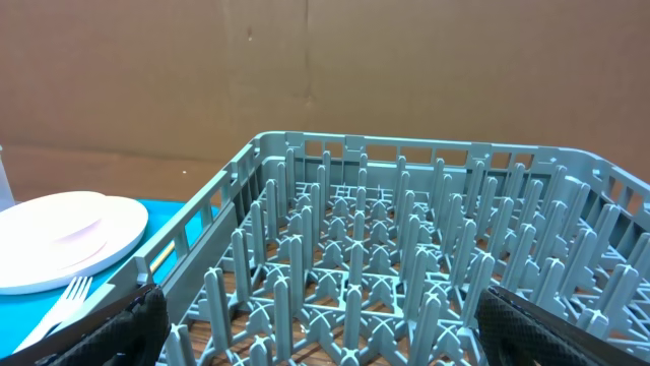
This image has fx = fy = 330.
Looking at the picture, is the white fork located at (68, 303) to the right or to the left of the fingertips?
left
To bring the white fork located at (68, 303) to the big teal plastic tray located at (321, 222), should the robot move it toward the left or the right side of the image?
right
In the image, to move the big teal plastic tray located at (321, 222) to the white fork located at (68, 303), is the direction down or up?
down
